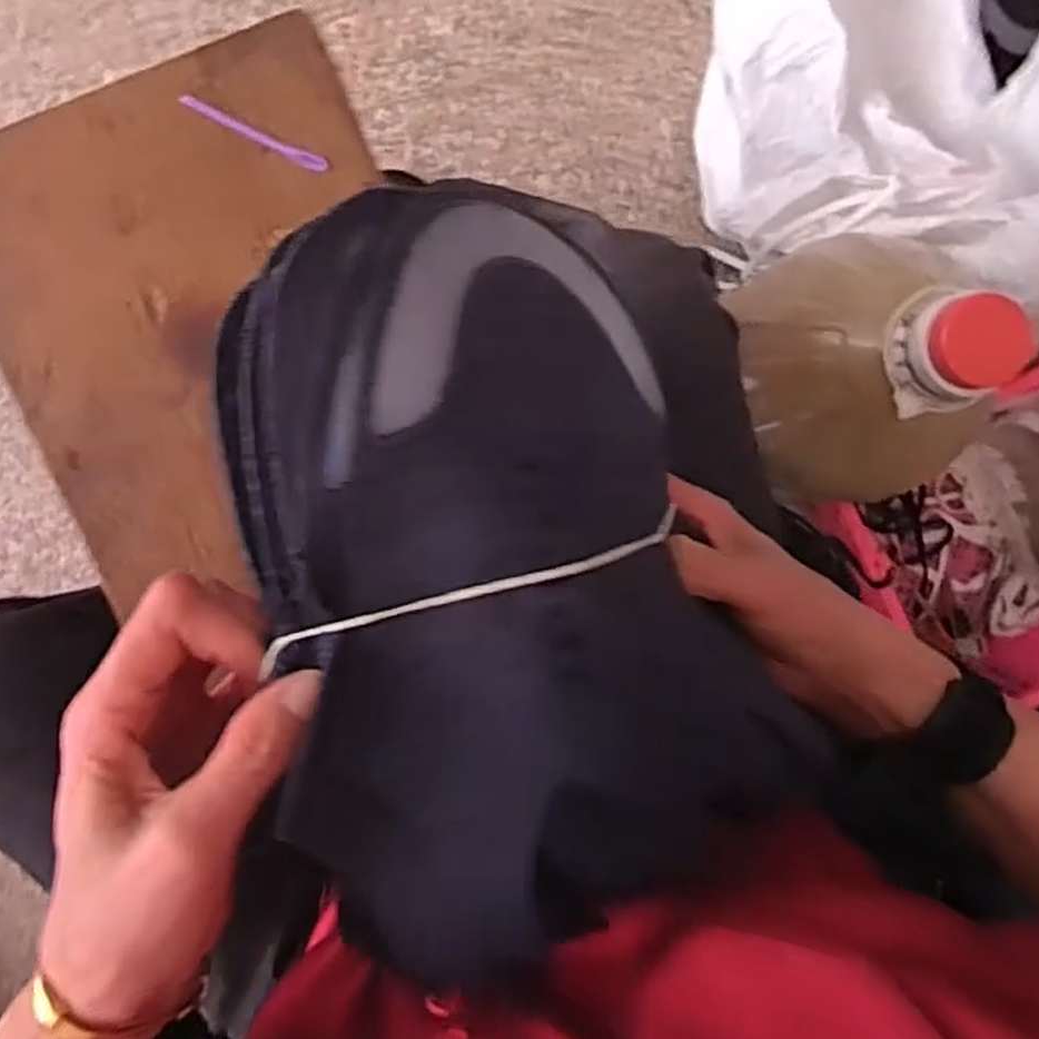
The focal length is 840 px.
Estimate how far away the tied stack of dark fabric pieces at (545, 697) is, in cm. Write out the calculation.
Opposite edges: (307, 225), (614, 903)
True size across the view ≈ 26.3 cm
Size in the image = √((614 - 307)² + (903 - 225)²) = 744 px
Distance = focal length · true size / size in the image = 840 · 26.3 / 744 = 29.7 cm
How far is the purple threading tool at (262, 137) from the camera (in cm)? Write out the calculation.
Opposite edges: (178, 99), (327, 169)
True size across the view ≈ 8.9 cm
Size in the image = √((327 - 178)² + (169 - 99)²) = 165 px
Distance = focal length · true size / size in the image = 840 · 8.9 / 165 = 45.3 cm
